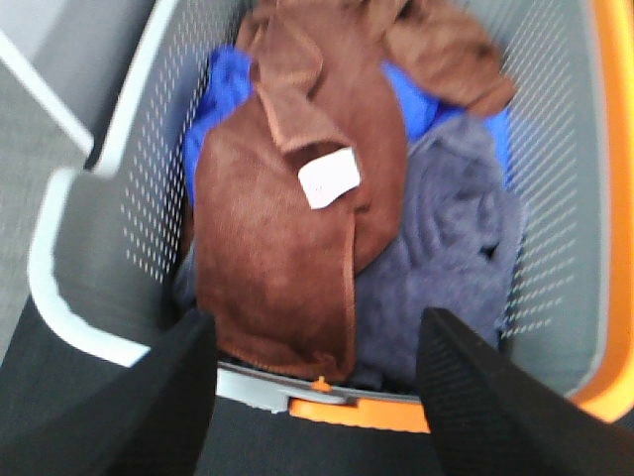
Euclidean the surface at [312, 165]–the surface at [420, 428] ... 154 millimetres
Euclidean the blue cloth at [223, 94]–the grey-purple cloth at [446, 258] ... 205 millimetres
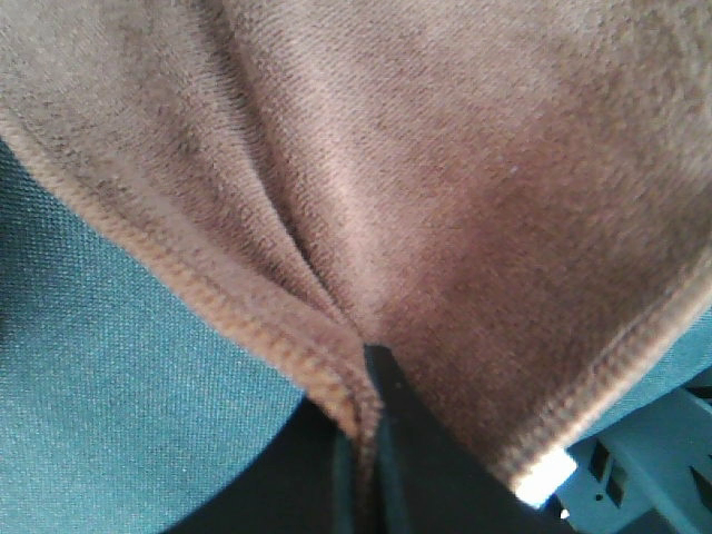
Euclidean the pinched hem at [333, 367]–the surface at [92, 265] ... 139 millimetres
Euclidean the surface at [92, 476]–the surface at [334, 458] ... 218 millimetres
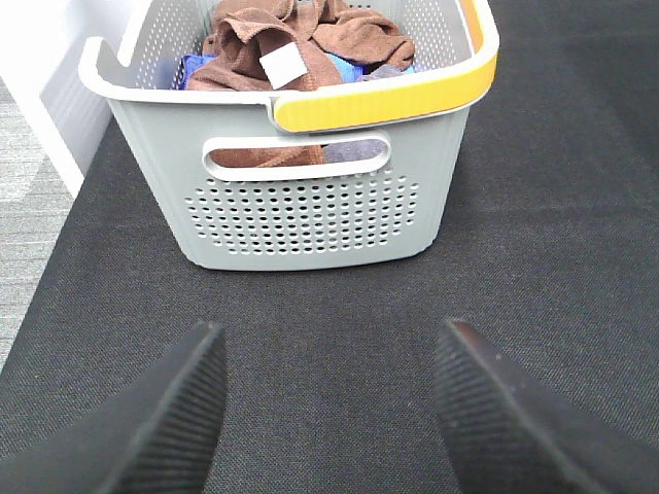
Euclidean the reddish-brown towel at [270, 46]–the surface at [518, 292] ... 287 millimetres
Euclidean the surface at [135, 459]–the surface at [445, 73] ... 270 millimetres
